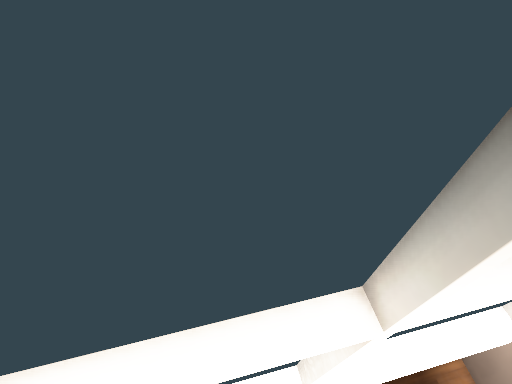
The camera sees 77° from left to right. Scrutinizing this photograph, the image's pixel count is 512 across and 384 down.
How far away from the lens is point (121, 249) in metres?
0.230

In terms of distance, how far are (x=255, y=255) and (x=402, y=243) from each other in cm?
17.3

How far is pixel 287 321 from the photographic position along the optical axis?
431mm

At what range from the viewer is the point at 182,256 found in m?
0.260

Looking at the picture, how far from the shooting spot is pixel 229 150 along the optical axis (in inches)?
7.02

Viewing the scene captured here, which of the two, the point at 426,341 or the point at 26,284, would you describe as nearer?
the point at 26,284

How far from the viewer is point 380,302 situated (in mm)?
423

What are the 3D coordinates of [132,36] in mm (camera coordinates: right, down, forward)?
(-46, -58, 119)

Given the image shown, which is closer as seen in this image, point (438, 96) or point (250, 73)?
point (250, 73)

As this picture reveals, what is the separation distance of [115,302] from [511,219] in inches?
12.95

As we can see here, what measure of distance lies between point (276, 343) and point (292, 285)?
0.089 metres

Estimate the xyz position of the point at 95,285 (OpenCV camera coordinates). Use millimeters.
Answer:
(-131, 76, 262)

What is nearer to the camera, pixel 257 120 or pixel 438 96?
pixel 257 120

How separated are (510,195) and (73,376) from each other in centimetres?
47.6

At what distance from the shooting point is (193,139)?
0.543 ft

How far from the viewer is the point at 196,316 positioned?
1.266ft

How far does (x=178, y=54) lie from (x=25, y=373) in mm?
441

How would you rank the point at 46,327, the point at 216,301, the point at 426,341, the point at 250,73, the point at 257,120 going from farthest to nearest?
the point at 426,341
the point at 216,301
the point at 46,327
the point at 257,120
the point at 250,73

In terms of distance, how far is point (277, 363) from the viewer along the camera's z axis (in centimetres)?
40.1

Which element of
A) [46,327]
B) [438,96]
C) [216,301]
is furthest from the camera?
[216,301]

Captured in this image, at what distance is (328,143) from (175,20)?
0.112 m

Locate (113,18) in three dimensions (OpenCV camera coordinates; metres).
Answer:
(-0.050, -0.061, 0.113)

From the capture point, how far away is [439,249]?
0.985 feet
